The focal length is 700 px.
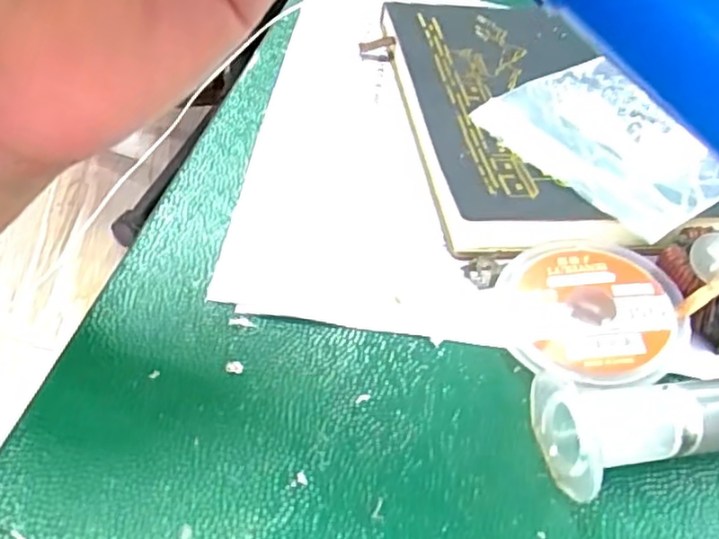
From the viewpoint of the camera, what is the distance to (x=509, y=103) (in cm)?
26.0

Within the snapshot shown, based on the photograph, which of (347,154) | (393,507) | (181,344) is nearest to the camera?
(393,507)

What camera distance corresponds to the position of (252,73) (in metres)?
0.280

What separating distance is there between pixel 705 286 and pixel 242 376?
0.134m

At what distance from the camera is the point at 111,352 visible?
0.187m

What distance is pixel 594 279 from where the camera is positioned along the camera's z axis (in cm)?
21.2

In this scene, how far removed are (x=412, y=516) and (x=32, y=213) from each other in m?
1.251

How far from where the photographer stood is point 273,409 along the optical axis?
181 mm

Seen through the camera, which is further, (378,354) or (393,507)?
(378,354)

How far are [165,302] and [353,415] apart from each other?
0.207 ft

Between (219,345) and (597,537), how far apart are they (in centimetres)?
10.7

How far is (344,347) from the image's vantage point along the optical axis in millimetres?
197

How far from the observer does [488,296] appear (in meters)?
0.216

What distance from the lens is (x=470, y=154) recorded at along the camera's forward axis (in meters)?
0.242

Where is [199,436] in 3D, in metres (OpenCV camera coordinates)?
(-0.040, 0.041, 0.174)

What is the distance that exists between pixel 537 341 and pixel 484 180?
61mm

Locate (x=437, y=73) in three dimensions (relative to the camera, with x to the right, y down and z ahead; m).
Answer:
(0.030, -0.076, 0.271)

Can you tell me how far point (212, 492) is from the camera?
16.5 centimetres

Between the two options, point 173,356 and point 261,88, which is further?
point 261,88

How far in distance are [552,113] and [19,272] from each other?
1.159 m

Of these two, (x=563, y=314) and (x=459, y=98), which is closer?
(x=563, y=314)

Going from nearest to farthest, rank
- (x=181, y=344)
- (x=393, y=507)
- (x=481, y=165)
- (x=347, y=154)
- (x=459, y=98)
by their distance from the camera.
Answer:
(x=393, y=507) → (x=181, y=344) → (x=481, y=165) → (x=459, y=98) → (x=347, y=154)

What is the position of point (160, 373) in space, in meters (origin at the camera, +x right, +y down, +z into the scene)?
(-0.052, 0.027, 0.183)
